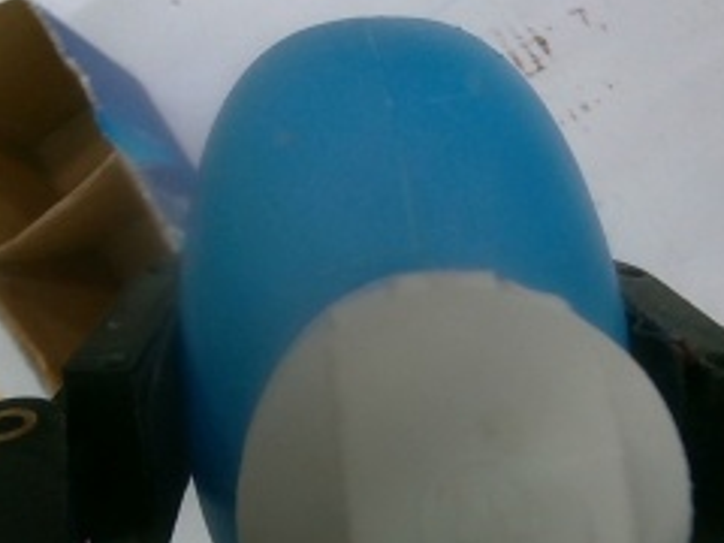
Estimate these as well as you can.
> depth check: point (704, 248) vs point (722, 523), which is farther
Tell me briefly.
Point (704, 248), I'd say.
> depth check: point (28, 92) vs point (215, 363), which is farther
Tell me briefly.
Point (28, 92), I'd say.
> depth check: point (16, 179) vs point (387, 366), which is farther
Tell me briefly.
Point (16, 179), I'd say.
